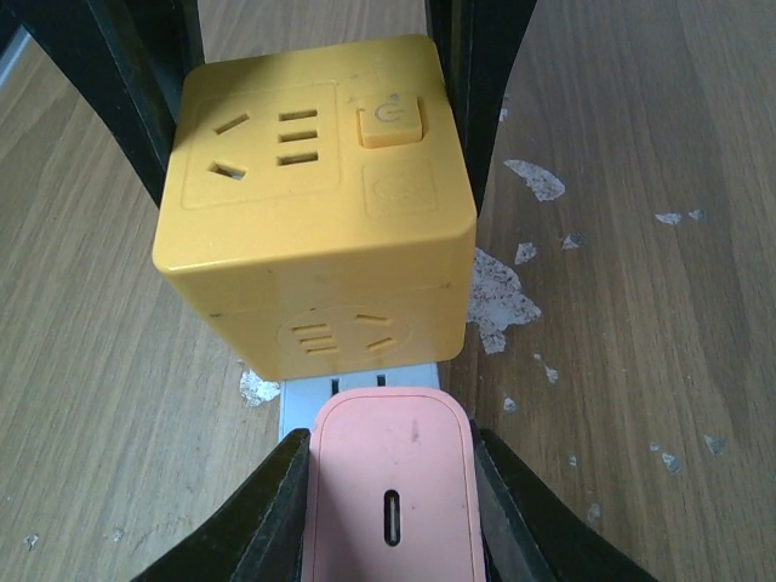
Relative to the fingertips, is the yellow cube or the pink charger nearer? pink charger
